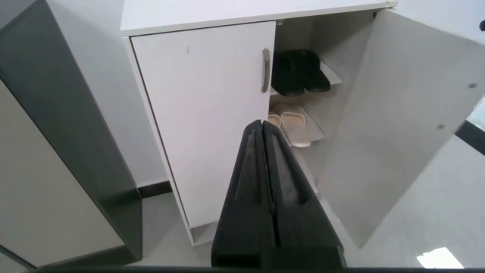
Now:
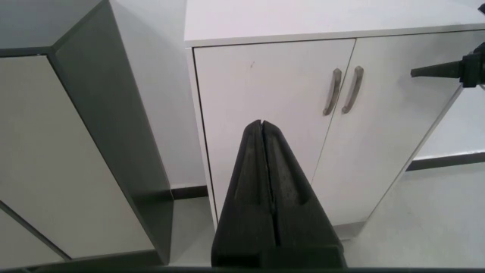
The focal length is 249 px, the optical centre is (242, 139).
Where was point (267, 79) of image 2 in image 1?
[205, 62]
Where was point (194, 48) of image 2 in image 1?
[131, 37]
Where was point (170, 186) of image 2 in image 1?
[137, 185]
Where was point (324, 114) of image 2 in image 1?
[262, 91]
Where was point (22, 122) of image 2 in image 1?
out of view
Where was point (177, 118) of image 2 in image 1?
[133, 115]
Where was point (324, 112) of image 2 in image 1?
[262, 89]
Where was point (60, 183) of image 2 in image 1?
[13, 185]
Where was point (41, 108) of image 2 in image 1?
out of view
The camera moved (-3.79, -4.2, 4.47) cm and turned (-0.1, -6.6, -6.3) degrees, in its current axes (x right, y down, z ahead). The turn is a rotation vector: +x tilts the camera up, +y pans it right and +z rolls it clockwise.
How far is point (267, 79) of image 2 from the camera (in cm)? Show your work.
In image 1: (205, 62)
Lens distortion: small
Corrected for the turn = (205, 62) rotated by (0.1, 6.6, 6.3) degrees = (242, 60)
Disparity in x = 242 - 267 = -25 px
Pixels from centre = 242 - 242 = 0 px
Depth = (focal length * move right - pixels from centre * move ahead) / disparity = (249 * (-3.79) - 0 * 4.47) / (-25) = (-943.71 - 0) / (-25) = -943.71 / (-25) = 37.7 cm
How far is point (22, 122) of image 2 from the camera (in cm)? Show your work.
In image 1: out of view, so can't triangulate
Depth ≈ 36.6 cm
